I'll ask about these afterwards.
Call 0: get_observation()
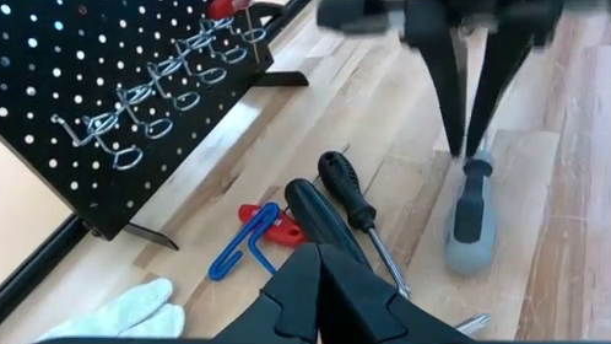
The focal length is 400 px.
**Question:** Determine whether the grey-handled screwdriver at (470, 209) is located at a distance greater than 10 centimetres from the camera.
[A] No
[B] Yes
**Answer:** [B] Yes

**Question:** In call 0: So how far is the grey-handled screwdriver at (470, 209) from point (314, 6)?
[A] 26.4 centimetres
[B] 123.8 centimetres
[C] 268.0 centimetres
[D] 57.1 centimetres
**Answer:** [D] 57.1 centimetres

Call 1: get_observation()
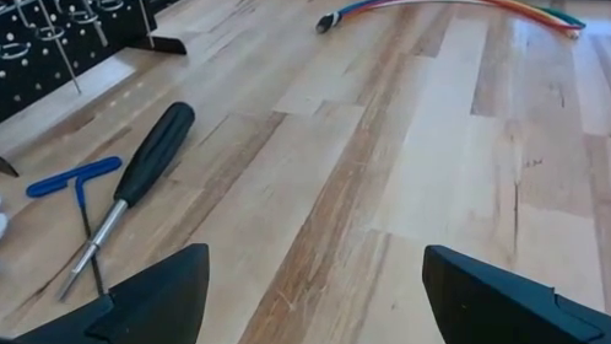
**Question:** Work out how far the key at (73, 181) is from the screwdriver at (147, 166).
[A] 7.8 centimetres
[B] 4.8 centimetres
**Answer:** [A] 7.8 centimetres

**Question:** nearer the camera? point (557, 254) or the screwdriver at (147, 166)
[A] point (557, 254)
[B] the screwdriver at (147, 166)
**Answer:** [A] point (557, 254)

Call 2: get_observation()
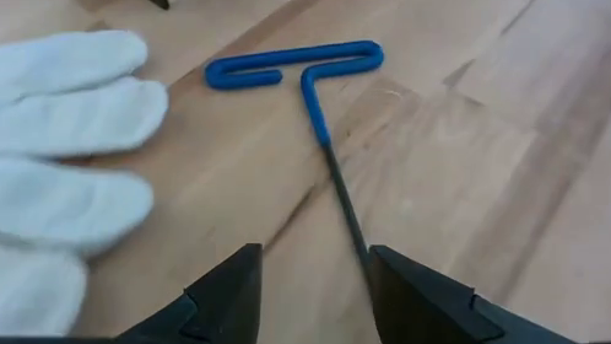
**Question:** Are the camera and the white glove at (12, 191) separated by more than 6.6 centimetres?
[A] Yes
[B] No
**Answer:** [A] Yes

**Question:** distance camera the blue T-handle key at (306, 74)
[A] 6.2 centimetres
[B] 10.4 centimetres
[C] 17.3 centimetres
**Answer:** [C] 17.3 centimetres

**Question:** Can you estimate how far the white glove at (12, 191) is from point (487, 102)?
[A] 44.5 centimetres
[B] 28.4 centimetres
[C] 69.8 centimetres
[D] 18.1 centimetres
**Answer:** [D] 18.1 centimetres

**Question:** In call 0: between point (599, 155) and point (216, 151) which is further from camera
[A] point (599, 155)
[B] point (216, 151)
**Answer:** [B] point (216, 151)

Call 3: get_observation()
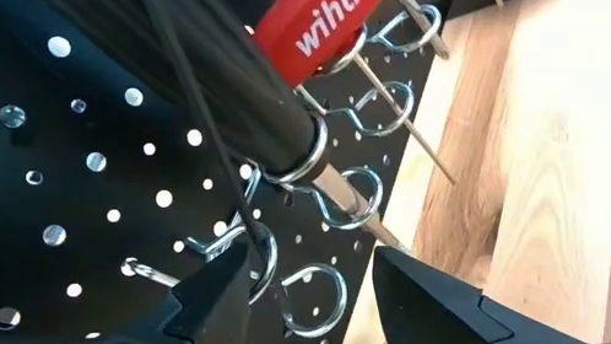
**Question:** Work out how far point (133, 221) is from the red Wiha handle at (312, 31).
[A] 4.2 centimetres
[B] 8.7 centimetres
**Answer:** [B] 8.7 centimetres

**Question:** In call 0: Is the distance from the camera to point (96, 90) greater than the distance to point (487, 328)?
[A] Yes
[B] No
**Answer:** [A] Yes

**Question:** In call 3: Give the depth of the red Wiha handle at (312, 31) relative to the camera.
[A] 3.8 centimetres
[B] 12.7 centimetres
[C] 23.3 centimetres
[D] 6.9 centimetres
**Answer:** [B] 12.7 centimetres

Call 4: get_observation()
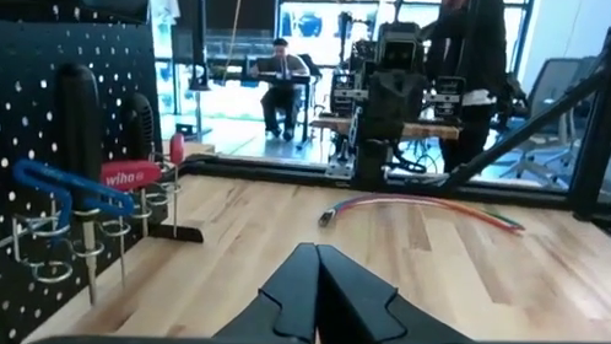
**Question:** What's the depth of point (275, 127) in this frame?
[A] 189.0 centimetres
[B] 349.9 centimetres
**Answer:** [B] 349.9 centimetres

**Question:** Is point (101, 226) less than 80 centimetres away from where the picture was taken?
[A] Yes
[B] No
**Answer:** [A] Yes

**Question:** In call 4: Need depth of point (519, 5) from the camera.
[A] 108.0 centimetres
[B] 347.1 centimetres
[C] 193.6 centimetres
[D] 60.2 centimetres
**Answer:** [B] 347.1 centimetres

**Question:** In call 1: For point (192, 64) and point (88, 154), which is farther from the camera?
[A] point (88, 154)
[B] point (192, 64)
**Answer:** [B] point (192, 64)

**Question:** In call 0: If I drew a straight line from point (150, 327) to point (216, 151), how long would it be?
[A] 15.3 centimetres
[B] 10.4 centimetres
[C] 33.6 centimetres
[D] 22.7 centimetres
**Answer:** [D] 22.7 centimetres

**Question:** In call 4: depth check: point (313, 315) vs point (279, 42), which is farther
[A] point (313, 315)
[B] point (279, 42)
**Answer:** [B] point (279, 42)

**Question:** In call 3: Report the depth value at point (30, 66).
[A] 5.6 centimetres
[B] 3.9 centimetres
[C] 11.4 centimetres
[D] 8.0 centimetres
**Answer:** [C] 11.4 centimetres

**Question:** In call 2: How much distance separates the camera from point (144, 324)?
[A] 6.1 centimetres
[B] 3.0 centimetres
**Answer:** [A] 6.1 centimetres

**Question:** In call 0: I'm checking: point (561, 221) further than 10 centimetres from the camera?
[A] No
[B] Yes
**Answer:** [B] Yes

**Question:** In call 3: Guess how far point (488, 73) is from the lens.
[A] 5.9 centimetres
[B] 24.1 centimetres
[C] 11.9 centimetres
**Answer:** [B] 24.1 centimetres

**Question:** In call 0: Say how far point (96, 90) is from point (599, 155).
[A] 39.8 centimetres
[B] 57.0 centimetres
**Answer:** [A] 39.8 centimetres

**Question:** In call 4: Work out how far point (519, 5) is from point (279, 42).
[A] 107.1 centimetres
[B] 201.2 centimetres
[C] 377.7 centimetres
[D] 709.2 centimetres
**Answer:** [B] 201.2 centimetres

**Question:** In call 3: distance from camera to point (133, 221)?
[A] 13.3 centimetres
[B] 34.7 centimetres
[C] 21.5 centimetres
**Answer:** [A] 13.3 centimetres

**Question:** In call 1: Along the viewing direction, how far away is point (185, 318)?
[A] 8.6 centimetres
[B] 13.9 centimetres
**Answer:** [A] 8.6 centimetres

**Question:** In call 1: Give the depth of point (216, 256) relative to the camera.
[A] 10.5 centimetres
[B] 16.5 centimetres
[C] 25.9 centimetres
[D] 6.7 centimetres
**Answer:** [C] 25.9 centimetres

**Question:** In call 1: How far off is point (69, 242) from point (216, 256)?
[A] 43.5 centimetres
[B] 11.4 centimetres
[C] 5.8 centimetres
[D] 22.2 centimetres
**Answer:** [B] 11.4 centimetres

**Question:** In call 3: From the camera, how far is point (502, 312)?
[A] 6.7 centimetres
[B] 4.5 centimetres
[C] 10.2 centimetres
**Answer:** [A] 6.7 centimetres

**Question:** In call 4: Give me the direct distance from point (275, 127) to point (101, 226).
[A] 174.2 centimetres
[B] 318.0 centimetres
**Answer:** [B] 318.0 centimetres

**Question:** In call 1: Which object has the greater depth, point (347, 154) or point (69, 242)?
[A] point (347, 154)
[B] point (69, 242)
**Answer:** [A] point (347, 154)

